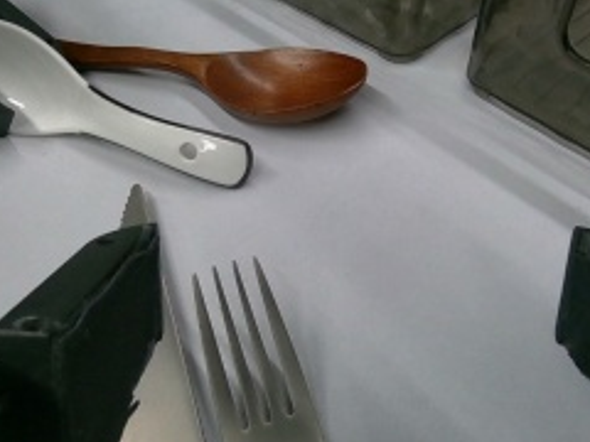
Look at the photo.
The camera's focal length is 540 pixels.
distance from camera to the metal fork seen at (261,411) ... 0.135 metres
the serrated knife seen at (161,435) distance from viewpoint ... 0.132 metres
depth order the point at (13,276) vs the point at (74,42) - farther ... the point at (74,42)
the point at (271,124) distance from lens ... 0.204 metres
